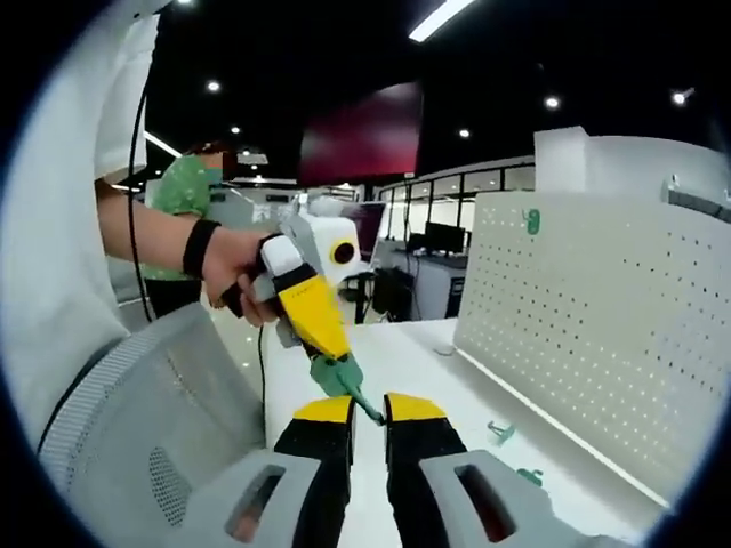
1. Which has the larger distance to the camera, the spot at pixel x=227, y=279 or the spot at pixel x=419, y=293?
The spot at pixel x=419, y=293
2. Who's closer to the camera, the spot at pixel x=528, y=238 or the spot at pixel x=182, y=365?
The spot at pixel x=182, y=365
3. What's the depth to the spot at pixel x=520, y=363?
364 millimeters
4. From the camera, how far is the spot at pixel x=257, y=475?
44 millimeters
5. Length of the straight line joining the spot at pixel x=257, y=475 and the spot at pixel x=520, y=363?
455 millimeters
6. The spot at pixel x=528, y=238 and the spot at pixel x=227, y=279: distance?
455 millimeters
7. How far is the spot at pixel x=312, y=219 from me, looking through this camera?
211 millimeters
